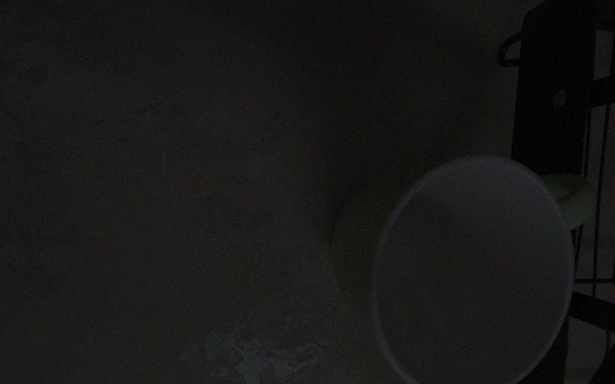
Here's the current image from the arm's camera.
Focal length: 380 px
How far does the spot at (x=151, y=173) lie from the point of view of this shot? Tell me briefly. The depth is 20.7 cm.
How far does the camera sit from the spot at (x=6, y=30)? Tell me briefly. 19.3 cm.
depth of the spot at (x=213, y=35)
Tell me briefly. The depth is 21.3 cm.
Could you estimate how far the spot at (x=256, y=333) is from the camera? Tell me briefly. It's about 21.4 cm away.
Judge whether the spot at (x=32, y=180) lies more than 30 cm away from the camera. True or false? false
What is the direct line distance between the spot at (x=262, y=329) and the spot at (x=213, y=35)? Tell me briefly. Estimated: 14.9 cm.
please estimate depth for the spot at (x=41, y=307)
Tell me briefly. Maybe 19.9 cm.
